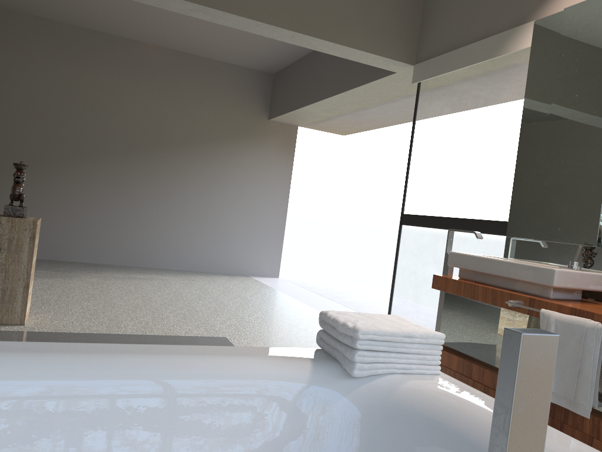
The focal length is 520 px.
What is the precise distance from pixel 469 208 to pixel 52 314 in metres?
4.43

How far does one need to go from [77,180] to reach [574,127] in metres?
5.86

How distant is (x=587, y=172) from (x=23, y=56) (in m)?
6.40

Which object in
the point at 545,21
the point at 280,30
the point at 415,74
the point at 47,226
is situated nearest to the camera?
the point at 545,21

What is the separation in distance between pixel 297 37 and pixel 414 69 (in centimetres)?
102

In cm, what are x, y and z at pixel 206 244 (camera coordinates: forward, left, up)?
(744, 135, -34)

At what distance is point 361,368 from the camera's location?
1.52 metres

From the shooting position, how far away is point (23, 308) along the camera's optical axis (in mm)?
3424

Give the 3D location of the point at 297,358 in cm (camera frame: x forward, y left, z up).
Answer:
(160, 1, -42)

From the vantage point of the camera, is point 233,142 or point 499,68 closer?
point 233,142

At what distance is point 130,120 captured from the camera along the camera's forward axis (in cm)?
695

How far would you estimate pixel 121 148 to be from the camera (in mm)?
6924

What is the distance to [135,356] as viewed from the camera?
4.64ft

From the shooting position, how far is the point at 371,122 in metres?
6.86

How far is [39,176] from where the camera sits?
258 inches

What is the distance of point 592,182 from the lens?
105 inches

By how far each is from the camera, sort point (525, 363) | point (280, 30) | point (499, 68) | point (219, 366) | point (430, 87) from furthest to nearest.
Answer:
point (430, 87), point (499, 68), point (280, 30), point (219, 366), point (525, 363)

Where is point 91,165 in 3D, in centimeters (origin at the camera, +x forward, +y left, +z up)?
(679, 273, 72)

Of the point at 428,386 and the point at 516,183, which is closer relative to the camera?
the point at 428,386

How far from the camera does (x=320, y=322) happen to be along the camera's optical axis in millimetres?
1769

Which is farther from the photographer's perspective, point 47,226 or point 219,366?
point 47,226

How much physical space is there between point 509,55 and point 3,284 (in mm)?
8114

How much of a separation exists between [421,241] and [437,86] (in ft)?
15.2
